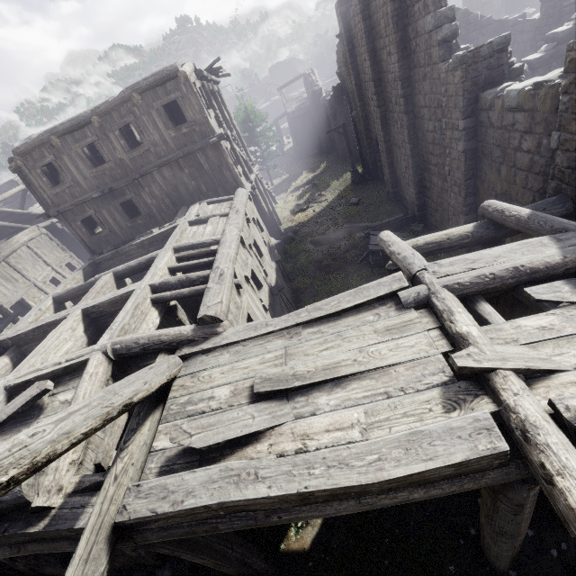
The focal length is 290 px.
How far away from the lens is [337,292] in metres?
13.9

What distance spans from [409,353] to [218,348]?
3.24 m

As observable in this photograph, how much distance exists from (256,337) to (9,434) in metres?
4.66

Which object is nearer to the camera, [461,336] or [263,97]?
[461,336]

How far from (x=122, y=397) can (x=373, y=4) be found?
1886cm

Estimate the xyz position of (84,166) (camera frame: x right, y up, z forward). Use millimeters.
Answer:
(-9755, 5792, 13781)

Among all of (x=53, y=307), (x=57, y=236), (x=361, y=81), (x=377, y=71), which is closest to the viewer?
(x=53, y=307)

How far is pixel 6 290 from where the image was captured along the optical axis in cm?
2053

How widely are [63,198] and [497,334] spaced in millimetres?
18359

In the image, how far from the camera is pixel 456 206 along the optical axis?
11.2 m

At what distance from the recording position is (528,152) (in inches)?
287

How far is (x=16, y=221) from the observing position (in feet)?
88.0

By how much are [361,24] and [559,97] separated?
13.2 metres

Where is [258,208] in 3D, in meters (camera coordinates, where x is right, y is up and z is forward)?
(-1.75, 4.77, 17.25)

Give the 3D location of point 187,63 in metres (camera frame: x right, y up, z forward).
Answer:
(-4.52, 10.11, 12.96)

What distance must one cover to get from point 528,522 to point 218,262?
22.8 ft

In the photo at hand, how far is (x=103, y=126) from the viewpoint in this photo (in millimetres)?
12945

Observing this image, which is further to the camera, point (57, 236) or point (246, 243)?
point (57, 236)

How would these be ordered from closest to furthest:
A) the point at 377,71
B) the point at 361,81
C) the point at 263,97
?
the point at 377,71 → the point at 361,81 → the point at 263,97

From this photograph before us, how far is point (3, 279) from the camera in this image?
20.6 metres

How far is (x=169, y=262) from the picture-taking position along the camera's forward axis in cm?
881

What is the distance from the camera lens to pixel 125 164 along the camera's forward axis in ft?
45.1

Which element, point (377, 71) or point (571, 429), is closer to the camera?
point (571, 429)
